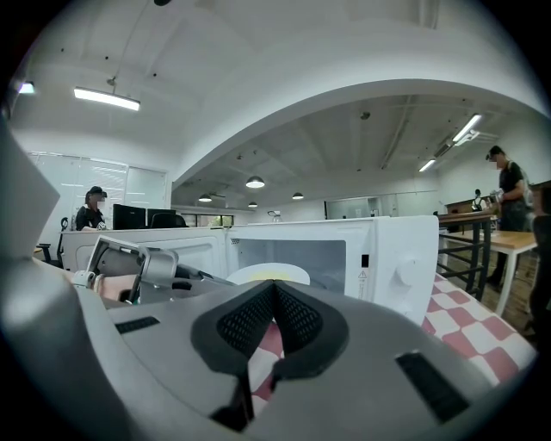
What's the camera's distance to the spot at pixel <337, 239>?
About 210 mm.
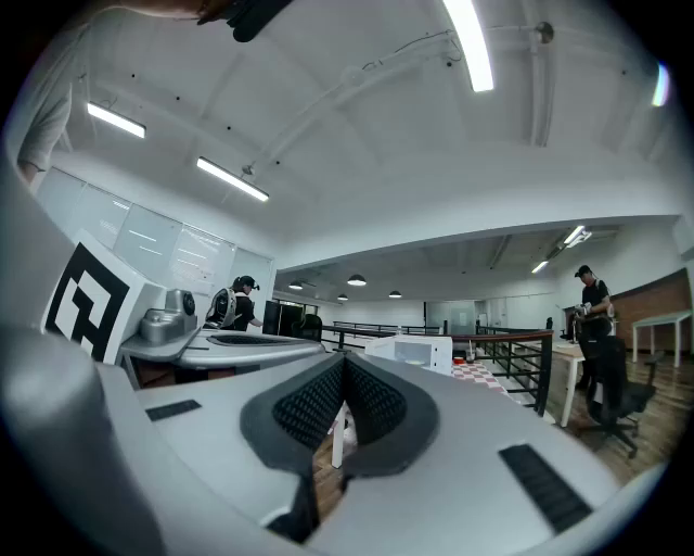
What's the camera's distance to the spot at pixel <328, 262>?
About 3021 mm.
